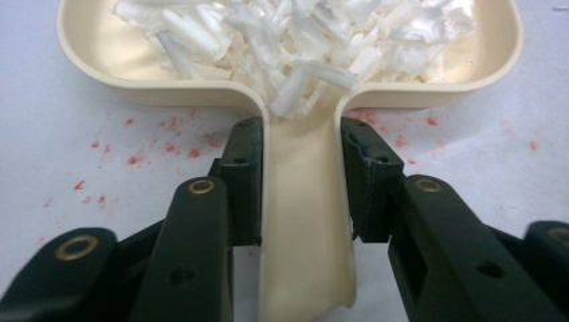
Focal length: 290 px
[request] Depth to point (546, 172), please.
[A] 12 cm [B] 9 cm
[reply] [A] 12 cm
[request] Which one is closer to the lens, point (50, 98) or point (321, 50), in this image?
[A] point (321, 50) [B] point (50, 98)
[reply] [A] point (321, 50)
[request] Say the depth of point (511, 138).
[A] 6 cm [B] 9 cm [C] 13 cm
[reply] [C] 13 cm
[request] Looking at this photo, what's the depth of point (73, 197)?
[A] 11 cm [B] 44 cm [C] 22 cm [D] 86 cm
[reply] [A] 11 cm
